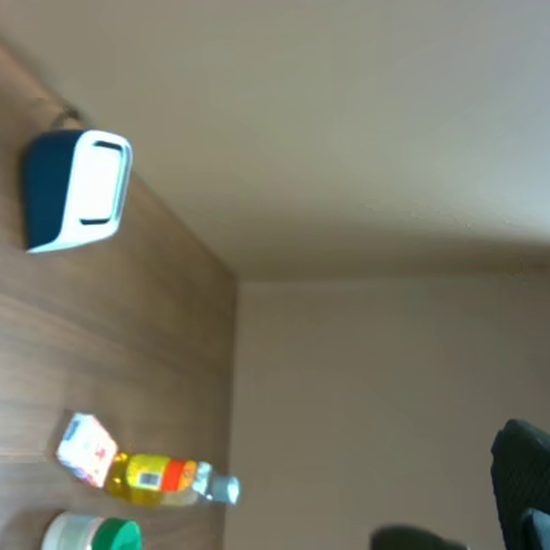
Relative to the end effector, the white barcode scanner falls on the left.
